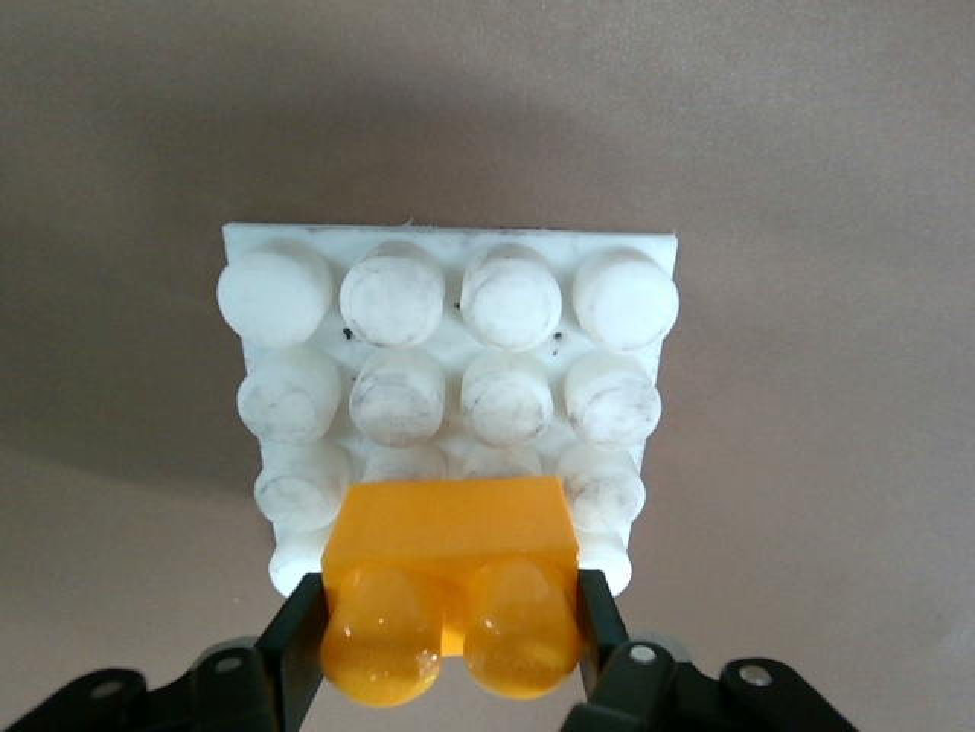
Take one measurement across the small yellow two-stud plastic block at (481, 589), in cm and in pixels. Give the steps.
Real size: about 6.1 cm
Edge pixels: (327, 596), (575, 586)
Size in the image = sqrt((575 - 327)^2 + (596 - 586)^2) = 248 px
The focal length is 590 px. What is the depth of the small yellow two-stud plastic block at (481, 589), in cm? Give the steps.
Distance from the camera = focal length * real size / size in the image = 590 * 6.1 / 248 = 14.5 cm
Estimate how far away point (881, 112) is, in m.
0.163
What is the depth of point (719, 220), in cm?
17.5
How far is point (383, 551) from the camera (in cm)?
14.4
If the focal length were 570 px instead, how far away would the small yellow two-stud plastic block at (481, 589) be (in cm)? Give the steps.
Distance from the camera = focal length * real size / size in the image = 570 * 6.1 / 248 = 14.0 cm
